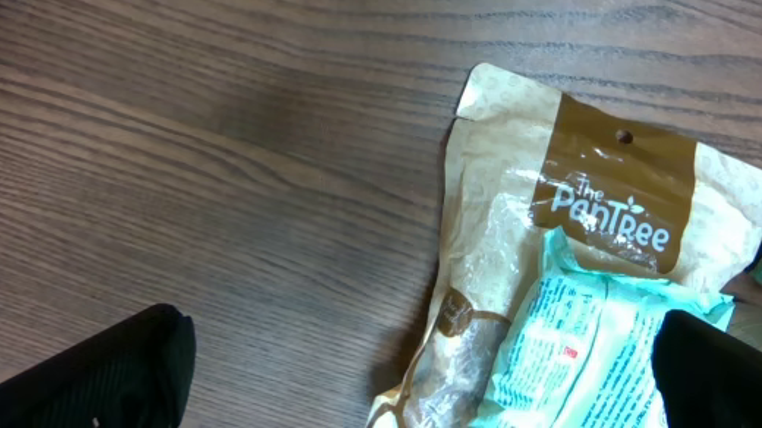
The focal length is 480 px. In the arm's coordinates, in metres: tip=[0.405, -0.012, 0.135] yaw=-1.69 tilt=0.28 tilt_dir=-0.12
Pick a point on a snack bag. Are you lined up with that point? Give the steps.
Snack bag: pixel (655, 203)
Where the gripper would land: (413, 184)
Offset right in the picture ≈ 0.108 m
Offset up in the picture ≈ -0.001 m
Picture right, in the arm's axes = (cos(yaw), sin(yaw)) = (cos(-1.69), sin(-1.69)) = (-0.119, -0.993)
Picture up, in the arm's axes = (-sin(yaw), cos(yaw)) = (0.993, -0.119)
Move = offset right × picture right + offset up × picture up = 0.108 × (-0.119, -0.993) + (-0.001) × (0.993, -0.119) = (-0.014, -0.107) m
New position = tip + move = (0.405, -0.012) + (-0.014, -0.107) = (0.391, -0.119) m
Distance to move = √((-0.014)² + (-0.107)²) = 0.108 m
Lined up (within 0.02 m)? 0.108 ≥ 0.02, so no
